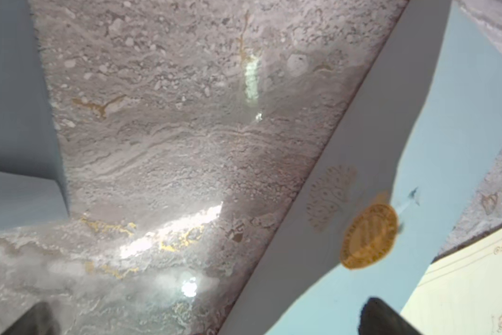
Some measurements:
If the arm drove the camera straight at either of the light blue envelope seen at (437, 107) or the gold seal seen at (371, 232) at the same speed, which would leave less time to stop before impact?
The gold seal.
Taking x to grow rightward, would the offset dx = x_object - x_centre for the gold seal be negative or positive?
Positive.
To make the gold seal as far from the camera as the light blue envelope, which way would the gold seal need to move, away from the camera or toward the camera?
Away from the camera.
